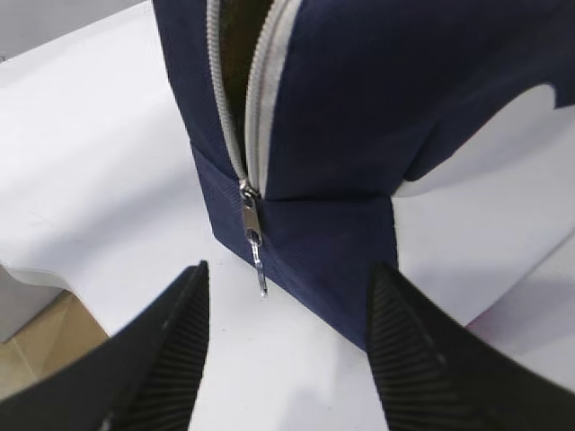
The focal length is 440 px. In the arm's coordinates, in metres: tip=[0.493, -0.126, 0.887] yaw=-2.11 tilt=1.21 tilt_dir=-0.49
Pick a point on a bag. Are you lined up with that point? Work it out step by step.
Bag: at (360, 135)
Going straight down, the gripper lands at: (316, 425)
Gap right in the image ≈ 0.025 m
Gap up in the image ≈ 0.032 m
Image right, in the arm's axes = (cos(yaw), sin(yaw)) = (cos(-2.11), sin(-2.11)) = (-0.513, -0.858)
Image up, in the arm's axes = (-sin(yaw), cos(yaw)) = (0.858, -0.513)
Move = gap right * image right + gap up * image up = 0.025 * (-0.513, -0.858) + 0.032 * (0.858, -0.513) = (0.015, -0.038) m
Target = tip + move = (0.493, -0.126) + (0.015, -0.038) = (0.508, -0.164) m
Distance to move = sqrt(0.015^2 + (-0.038)^2) = 0.041 m
Lined up (within 0.02 m)? 0.041 >= 0.02, so no
